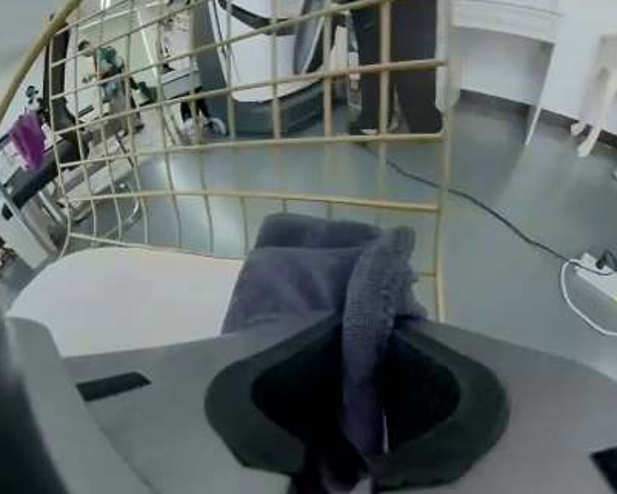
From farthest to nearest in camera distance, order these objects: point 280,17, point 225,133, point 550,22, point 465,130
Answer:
point 225,133 → point 465,130 → point 280,17 → point 550,22

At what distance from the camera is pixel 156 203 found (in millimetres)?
1147

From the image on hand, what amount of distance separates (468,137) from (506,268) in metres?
0.861

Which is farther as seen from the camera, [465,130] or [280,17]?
[465,130]

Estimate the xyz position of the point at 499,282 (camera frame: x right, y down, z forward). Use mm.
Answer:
(538, 129, 539)

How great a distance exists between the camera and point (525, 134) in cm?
90.1

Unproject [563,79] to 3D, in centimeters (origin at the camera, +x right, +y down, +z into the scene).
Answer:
(159.0, -101.1, 65.7)

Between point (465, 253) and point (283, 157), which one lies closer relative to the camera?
point (465, 253)

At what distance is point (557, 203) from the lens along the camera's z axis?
0.600m

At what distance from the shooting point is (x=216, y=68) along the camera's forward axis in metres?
1.139

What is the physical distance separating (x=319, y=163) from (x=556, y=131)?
63.22 inches

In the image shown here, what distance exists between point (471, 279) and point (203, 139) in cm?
175.7

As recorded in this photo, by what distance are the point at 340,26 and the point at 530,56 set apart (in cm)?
133.9

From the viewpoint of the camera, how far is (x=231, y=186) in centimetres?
110.9

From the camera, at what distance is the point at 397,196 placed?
2.834ft

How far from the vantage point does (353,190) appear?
3.133ft

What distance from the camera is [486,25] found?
581mm
